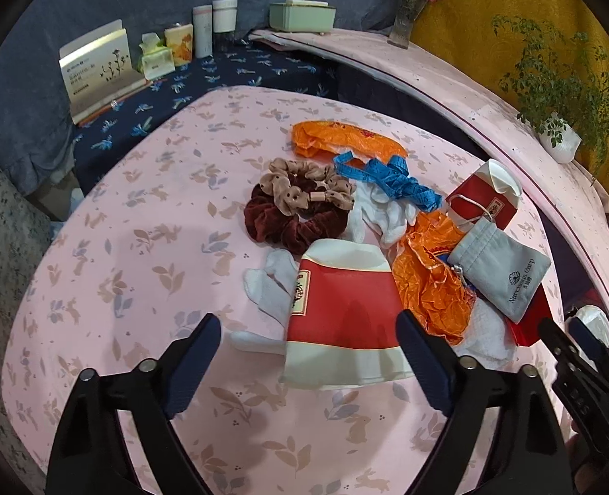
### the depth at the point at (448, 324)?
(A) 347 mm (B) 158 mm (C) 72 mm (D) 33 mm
B

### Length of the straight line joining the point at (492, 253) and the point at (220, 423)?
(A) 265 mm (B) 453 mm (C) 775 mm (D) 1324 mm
A

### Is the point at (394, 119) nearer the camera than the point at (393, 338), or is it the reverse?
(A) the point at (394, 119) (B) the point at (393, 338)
B

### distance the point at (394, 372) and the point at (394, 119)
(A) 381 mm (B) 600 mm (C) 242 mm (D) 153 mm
A

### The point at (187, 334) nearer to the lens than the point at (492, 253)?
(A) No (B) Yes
B

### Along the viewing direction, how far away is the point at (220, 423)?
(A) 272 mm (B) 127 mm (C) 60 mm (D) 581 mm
B

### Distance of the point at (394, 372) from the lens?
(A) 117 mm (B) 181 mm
A

